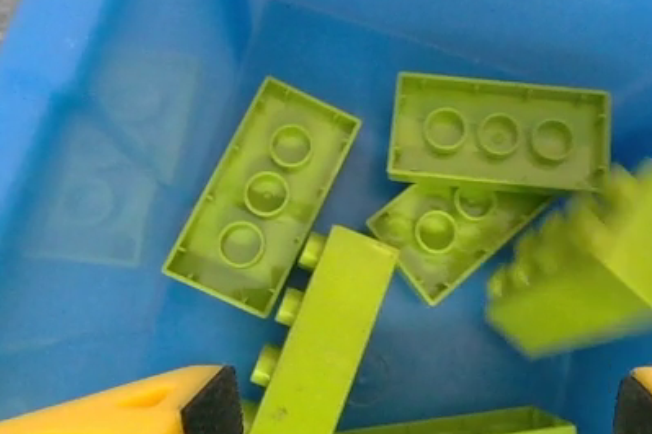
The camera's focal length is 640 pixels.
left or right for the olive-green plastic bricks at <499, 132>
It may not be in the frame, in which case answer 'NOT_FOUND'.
right
